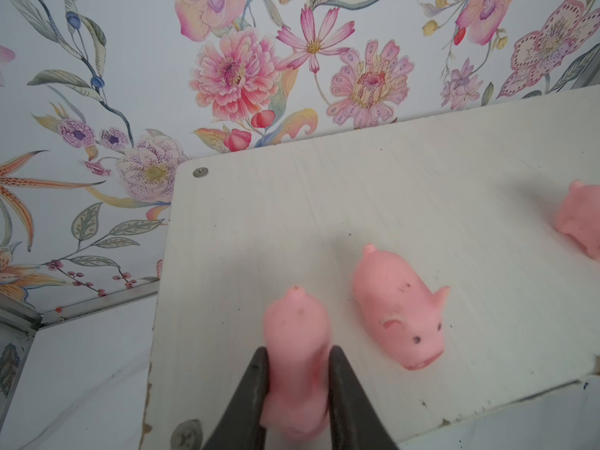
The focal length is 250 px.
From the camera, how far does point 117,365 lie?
444mm

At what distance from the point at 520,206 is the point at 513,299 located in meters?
0.070

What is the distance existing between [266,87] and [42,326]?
631 millimetres

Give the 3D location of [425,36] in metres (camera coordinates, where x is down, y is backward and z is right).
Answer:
(-0.271, -0.381, 0.193)

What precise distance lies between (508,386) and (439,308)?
1.72 inches

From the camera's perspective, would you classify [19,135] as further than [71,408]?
No

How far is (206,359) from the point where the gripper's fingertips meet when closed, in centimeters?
4.9

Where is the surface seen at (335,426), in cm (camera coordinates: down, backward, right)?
(6.0, -8.2, 1.1)

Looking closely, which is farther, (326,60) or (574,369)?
(326,60)

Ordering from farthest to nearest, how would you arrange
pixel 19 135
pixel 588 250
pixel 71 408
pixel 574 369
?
pixel 71 408
pixel 19 135
pixel 588 250
pixel 574 369

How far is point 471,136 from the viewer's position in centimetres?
21.5

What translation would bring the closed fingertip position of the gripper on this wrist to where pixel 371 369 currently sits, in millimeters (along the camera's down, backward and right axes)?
(11, -17, 32)

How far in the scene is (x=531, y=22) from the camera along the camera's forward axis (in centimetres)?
41.0

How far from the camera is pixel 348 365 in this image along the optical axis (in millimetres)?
84

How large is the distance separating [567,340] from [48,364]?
67.8 cm

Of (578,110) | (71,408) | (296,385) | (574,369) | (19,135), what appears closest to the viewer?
(296,385)

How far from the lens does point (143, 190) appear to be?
1.362ft

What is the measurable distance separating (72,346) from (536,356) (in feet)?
2.121

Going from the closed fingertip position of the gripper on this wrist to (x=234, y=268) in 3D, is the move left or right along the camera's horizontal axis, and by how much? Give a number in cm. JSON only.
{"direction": "left", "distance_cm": 3.7}

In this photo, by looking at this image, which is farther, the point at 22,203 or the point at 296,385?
the point at 22,203

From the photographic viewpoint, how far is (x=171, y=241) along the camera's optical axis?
161 millimetres

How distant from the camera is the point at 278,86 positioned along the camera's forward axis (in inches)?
14.49

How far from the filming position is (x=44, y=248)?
42.8 centimetres

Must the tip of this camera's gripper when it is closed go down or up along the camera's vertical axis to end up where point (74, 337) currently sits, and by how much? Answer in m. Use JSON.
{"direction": "down", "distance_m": 0.147}

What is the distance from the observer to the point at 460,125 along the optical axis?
226 millimetres

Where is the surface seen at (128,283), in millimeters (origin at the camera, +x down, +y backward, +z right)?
(116, -544, -368)

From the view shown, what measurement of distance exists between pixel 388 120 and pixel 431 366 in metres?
0.447
